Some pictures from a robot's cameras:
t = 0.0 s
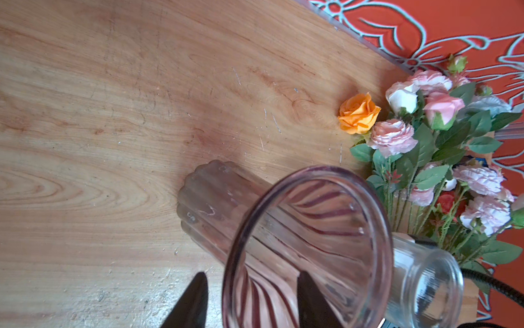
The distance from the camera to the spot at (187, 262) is 280 mm.
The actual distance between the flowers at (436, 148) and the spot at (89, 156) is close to 532 mm.
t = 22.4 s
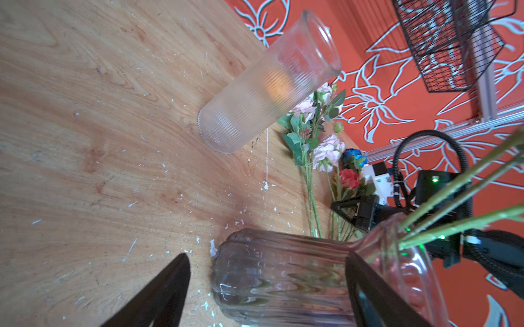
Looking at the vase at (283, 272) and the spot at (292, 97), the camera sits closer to the vase at (283, 272).
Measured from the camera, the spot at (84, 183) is 180 mm away.
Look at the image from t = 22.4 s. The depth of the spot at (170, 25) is 304 mm.
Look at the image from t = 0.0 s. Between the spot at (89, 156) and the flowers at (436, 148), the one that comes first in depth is the spot at (89, 156).
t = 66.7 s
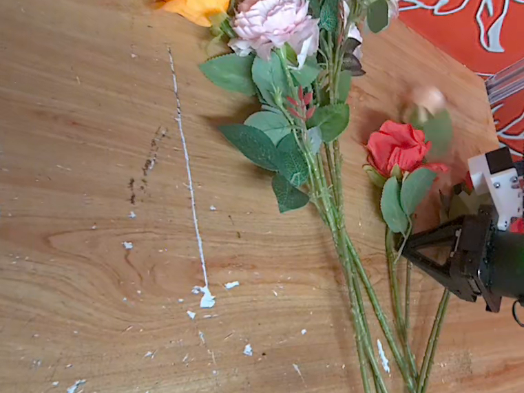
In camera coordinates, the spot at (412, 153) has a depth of 448 mm.
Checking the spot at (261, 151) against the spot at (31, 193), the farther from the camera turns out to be the spot at (261, 151).
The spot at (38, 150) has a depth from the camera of 304 mm.
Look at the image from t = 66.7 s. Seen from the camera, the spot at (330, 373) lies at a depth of 369 mm.
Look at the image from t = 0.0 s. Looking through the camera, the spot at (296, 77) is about 353 mm away.
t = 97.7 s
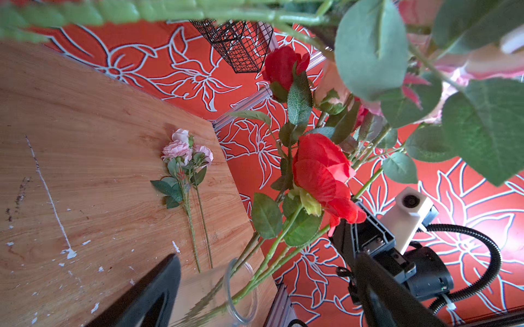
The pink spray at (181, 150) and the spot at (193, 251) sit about 236 mm from each other.
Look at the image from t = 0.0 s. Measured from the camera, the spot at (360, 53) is 418 mm away.
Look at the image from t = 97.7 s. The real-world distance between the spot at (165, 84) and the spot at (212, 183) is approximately 329 mm.
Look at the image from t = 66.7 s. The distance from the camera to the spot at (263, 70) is 388 mm.
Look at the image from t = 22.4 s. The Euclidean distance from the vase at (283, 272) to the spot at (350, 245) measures 65 mm.
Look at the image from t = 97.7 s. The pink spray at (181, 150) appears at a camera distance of 482 mm.
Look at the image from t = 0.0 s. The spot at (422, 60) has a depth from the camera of 477 mm.
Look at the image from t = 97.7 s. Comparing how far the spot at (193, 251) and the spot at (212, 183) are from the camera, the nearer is the spot at (193, 251).
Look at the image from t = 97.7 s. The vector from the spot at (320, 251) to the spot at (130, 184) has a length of 677 mm.
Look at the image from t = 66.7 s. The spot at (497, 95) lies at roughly 787 mm from the camera.
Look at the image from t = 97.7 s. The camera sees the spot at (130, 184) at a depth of 372 mm.
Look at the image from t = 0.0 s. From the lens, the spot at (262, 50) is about 324 mm away.
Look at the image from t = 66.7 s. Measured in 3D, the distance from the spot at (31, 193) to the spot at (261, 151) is 145 mm.
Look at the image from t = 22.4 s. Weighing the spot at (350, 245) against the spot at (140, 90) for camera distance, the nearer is the spot at (350, 245).
